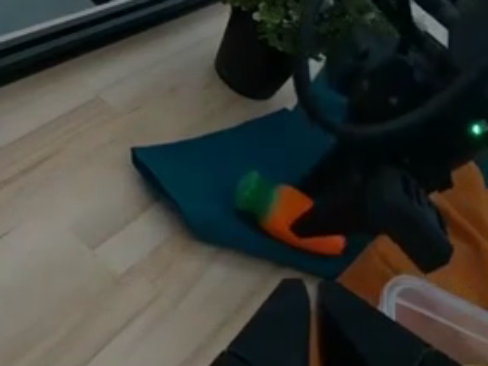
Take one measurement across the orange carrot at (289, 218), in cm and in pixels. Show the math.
Real size: about 3.6 cm
Edge pixels: (277, 237), (305, 196)
Apparent size = sqrt((305 - 277)^2 + (237 - 196)^2) = 50 px
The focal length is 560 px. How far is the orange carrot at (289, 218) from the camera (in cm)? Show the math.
Depth = focal length * real size / apparent size = 560 * 3.6 / 50 = 40.3 cm
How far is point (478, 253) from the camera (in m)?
0.493
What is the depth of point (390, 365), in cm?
7.1
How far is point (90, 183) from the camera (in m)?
0.371
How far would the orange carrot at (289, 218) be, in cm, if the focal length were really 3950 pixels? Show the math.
Depth = focal length * real size / apparent size = 3950 * 3.6 / 50 = 284.4 cm
